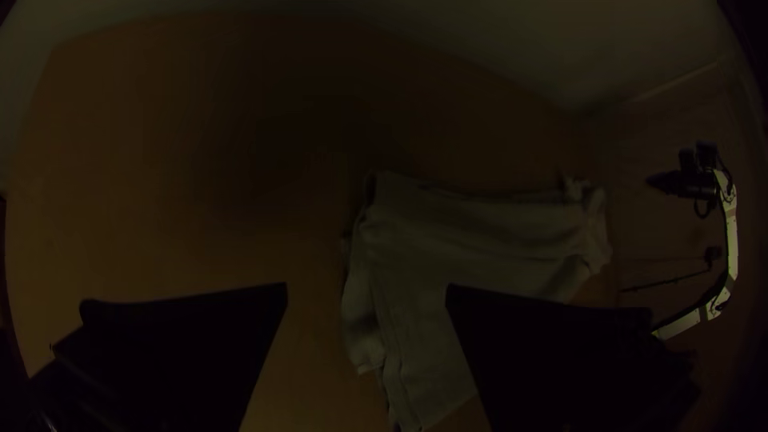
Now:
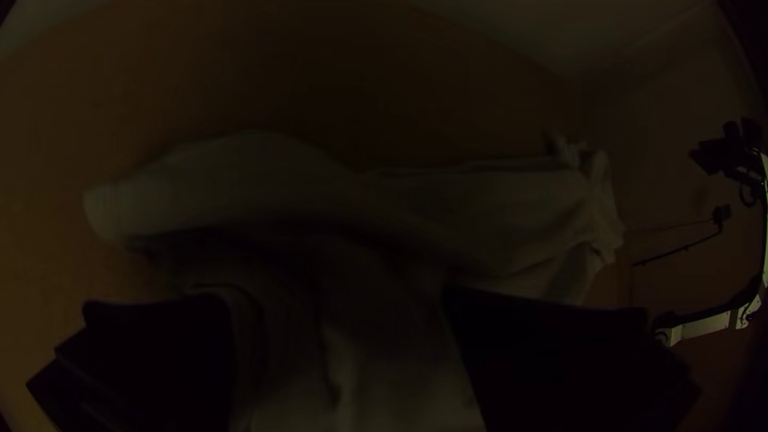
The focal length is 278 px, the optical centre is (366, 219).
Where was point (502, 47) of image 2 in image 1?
[533, 101]
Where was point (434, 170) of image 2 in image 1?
[497, 202]
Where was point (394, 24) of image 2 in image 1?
[471, 93]
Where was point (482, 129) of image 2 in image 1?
[519, 174]
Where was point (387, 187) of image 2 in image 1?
[478, 209]
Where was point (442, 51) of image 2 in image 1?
[497, 115]
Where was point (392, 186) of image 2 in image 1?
[480, 209]
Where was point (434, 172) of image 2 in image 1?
[497, 203]
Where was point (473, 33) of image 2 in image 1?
[515, 92]
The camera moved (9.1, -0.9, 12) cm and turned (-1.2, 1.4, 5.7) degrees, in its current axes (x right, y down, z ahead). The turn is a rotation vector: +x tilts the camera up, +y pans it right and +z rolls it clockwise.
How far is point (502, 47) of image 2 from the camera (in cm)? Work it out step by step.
Same point in image 1: (533, 101)
Lens distortion: too large to triangulate
Depth by eye: about 34.4 cm
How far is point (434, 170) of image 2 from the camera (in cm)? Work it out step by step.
Same point in image 1: (497, 202)
Lens distortion: too large to triangulate
Depth by eye: about 15.5 cm
